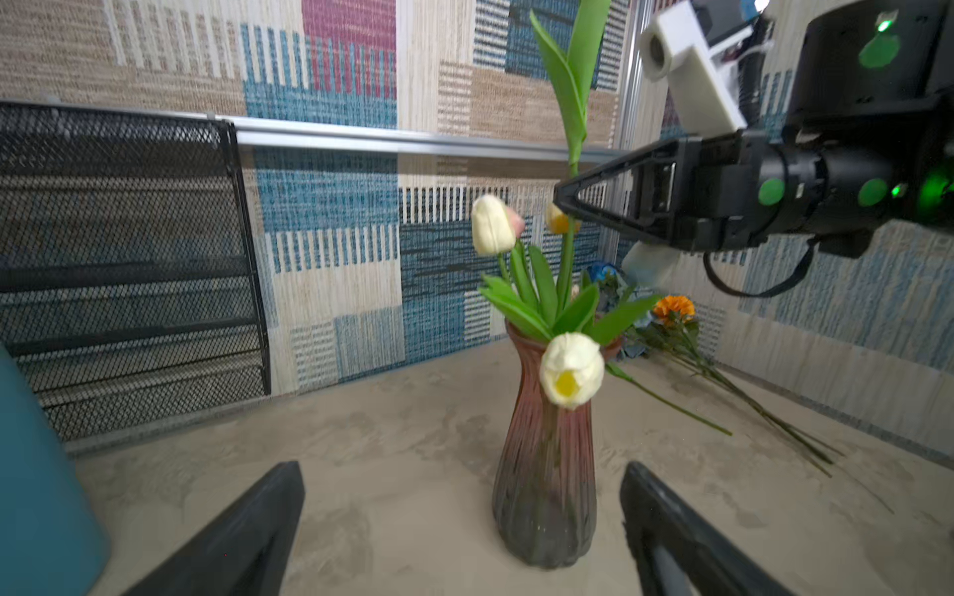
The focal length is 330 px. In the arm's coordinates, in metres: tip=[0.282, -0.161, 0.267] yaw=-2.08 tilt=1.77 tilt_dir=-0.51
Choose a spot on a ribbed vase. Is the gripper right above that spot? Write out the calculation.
Ribbed vase: pixel (542, 465)
Spot straight below the gripper: below the picture
Offset right in the picture ≈ 0.078 m
Offset up in the picture ≈ 0.165 m
Picture right, in the arm's axes = (cos(yaw), sin(yaw)) = (cos(-2.08), sin(-2.08)) = (-0.487, -0.873)
Picture up, in the arm's axes = (-sin(yaw), cos(yaw)) = (0.873, -0.487)
Move = offset right × picture right + offset up × picture up = 0.078 × (-0.487, -0.873) + 0.165 × (0.873, -0.487) = (0.106, -0.148) m
Target = tip + move = (0.282, -0.161) + (0.106, -0.148) = (0.388, -0.309) m
Distance to move = √(0.106² + (-0.148)²) = 0.182 m
Lined up (within 0.02 m)? 0.182 ≥ 0.02, so no
